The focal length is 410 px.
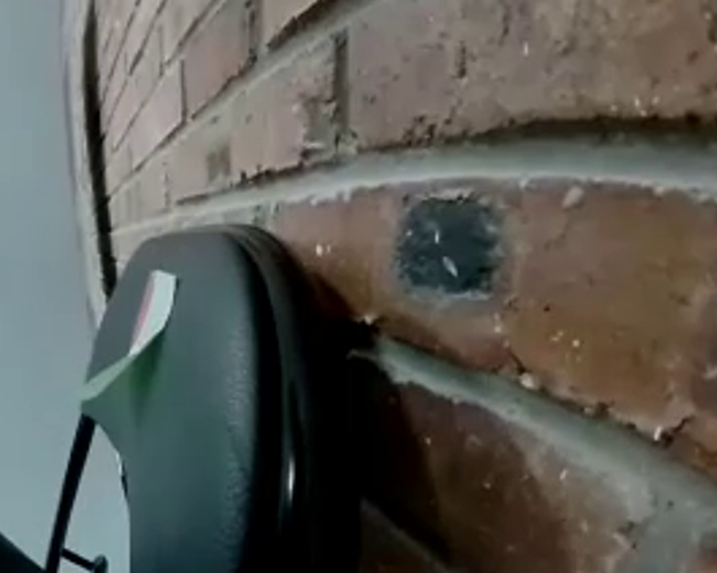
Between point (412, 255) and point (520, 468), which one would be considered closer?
point (520, 468)

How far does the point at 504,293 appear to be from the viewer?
4.25 inches

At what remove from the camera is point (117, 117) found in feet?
1.710

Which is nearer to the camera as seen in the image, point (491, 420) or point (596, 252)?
point (596, 252)

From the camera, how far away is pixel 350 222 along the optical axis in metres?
0.156

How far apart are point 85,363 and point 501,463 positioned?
2.534ft

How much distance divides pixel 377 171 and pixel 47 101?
0.735 metres

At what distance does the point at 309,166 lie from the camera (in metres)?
0.176

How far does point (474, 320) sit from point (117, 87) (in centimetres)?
59.9

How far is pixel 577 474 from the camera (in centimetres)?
8.9

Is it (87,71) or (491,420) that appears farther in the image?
(87,71)

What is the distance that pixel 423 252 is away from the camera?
12.9cm

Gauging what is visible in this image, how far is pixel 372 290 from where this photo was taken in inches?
5.83

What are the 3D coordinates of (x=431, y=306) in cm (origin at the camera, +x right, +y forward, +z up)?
(2.2, 12.7, -0.6)

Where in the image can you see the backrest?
(209,485)

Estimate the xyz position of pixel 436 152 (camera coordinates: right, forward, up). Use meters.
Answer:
(0.023, 0.125, 0.039)

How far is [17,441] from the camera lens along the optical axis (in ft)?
1.836
